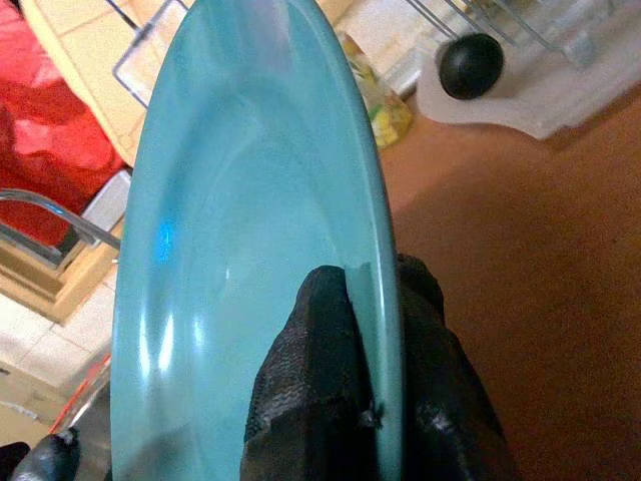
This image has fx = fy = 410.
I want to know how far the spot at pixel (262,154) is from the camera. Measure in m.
0.145 metres
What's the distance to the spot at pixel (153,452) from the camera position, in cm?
20.0 centimetres
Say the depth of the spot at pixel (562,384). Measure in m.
0.152 metres
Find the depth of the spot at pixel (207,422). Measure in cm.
18.0 centimetres
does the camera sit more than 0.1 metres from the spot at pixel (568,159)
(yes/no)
yes
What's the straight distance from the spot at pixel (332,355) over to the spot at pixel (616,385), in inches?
5.2 inches
